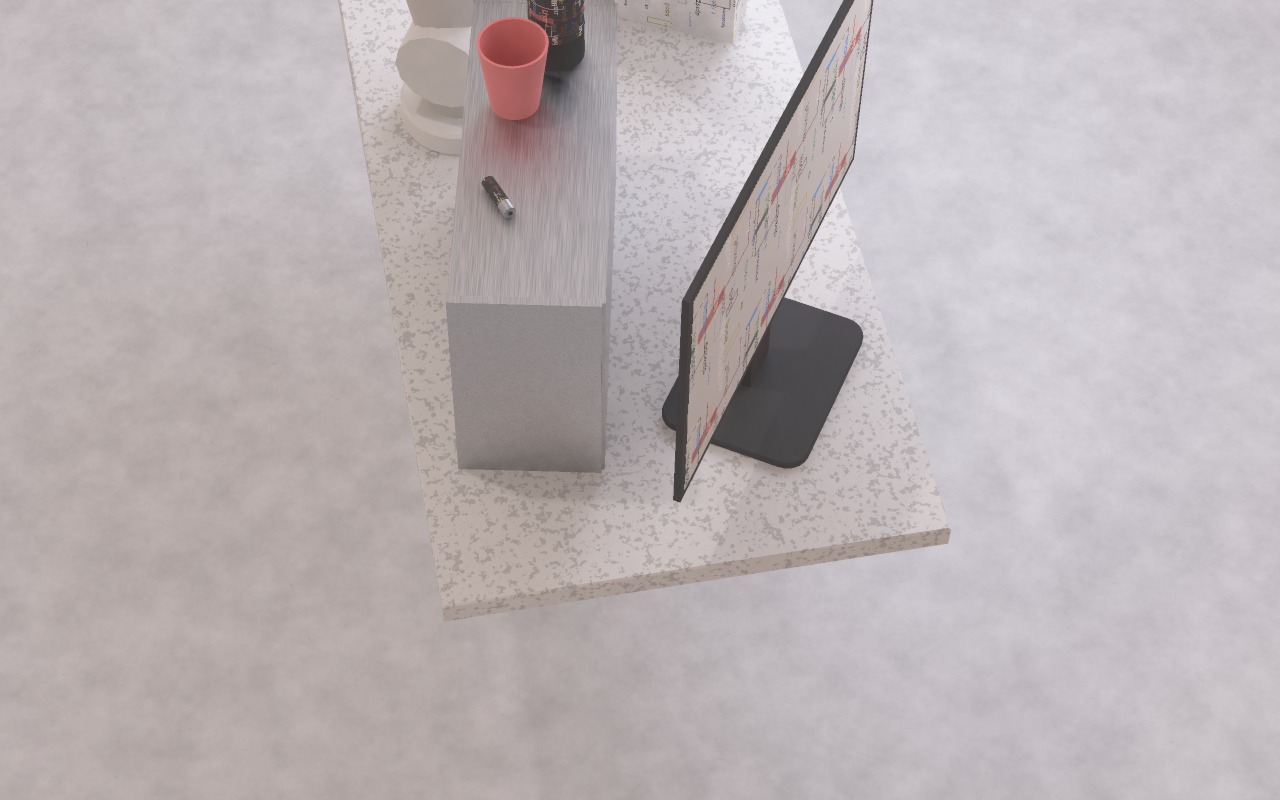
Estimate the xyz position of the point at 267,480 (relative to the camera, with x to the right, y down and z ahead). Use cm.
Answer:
(-51.3, 11.1, 341.7)

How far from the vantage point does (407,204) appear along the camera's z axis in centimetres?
289.7

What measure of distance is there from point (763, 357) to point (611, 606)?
2.186 ft

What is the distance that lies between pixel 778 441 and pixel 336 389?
1013 mm

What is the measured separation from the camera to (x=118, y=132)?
12.492 feet

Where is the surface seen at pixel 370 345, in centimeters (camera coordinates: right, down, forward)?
(-38.7, -7.8, 356.3)

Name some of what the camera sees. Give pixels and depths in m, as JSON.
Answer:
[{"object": "cup", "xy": [513, 65], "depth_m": 2.605}]

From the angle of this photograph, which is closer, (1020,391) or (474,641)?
(474,641)

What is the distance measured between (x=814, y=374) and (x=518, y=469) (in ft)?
1.140

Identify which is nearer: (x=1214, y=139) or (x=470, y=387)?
(x=470, y=387)

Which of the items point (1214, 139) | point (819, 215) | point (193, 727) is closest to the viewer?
point (819, 215)

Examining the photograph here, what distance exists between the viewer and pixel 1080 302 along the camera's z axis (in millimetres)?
3630

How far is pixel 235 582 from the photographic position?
3.315 metres

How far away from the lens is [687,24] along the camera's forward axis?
3062 millimetres

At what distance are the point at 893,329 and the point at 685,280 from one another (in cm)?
82.4

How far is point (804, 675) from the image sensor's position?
324.1 cm

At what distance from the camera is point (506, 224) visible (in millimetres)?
2508

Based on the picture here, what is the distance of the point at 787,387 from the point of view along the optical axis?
2730mm
